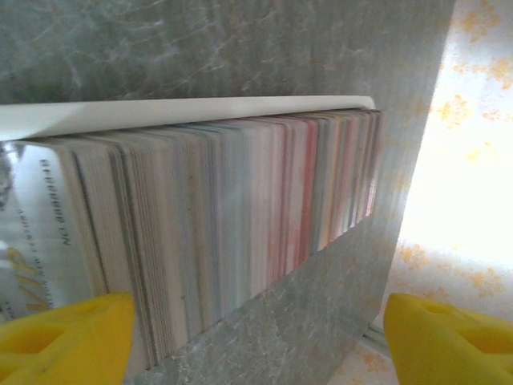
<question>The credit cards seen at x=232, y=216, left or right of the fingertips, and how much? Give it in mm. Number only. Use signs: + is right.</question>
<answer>-11</answer>
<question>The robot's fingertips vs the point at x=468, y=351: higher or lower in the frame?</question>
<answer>higher</answer>
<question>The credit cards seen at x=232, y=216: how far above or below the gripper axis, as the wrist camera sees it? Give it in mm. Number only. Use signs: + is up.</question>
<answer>+8</answer>
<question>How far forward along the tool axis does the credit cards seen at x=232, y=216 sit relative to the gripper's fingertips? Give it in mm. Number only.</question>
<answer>39</answer>
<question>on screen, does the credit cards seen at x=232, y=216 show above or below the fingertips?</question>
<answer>above</answer>
